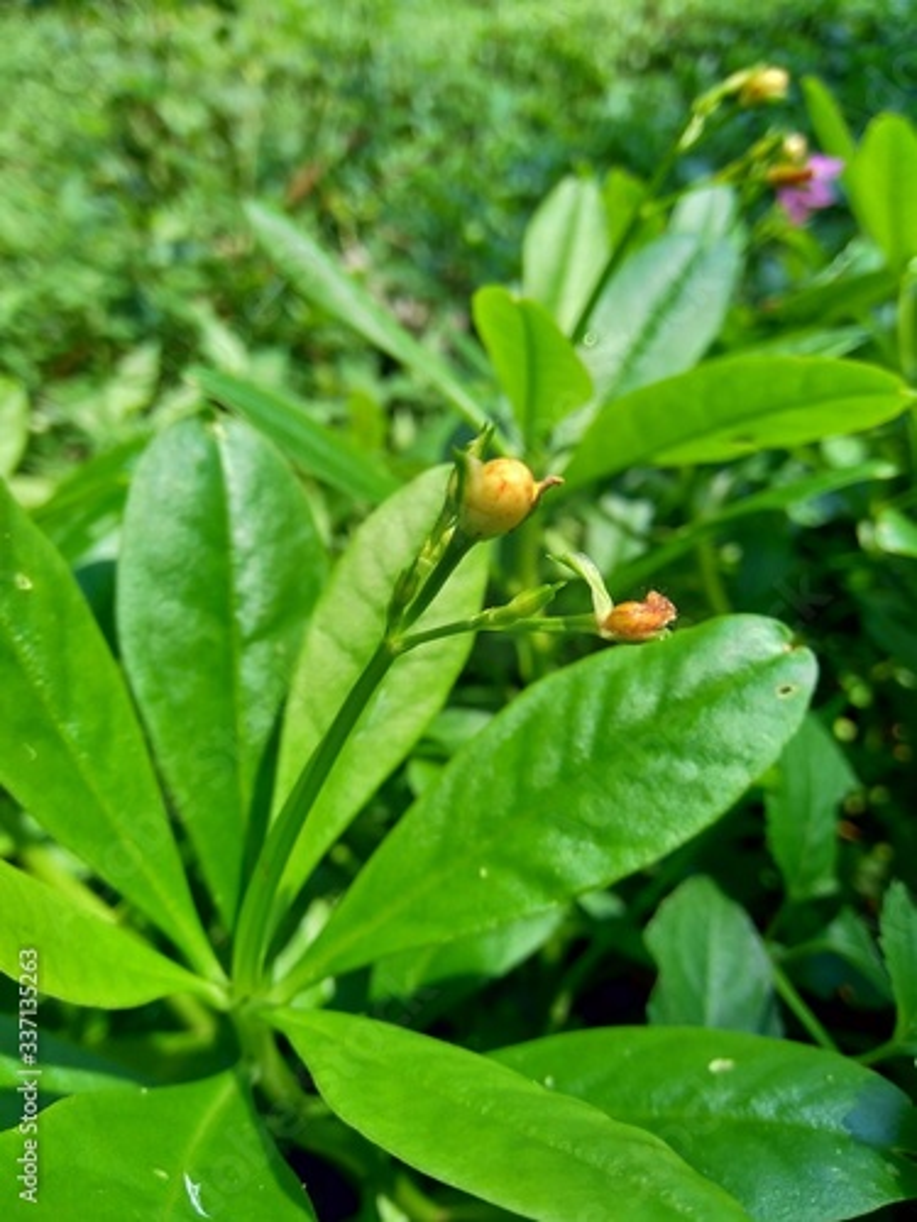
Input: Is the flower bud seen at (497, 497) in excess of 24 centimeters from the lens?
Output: no
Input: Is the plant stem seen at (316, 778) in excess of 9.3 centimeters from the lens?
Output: yes
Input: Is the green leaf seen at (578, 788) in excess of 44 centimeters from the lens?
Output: no
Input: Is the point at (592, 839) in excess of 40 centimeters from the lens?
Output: no
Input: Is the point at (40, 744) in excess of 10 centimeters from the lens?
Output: yes
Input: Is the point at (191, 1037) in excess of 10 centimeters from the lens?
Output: yes
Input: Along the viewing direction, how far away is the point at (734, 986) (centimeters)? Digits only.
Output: 21.4
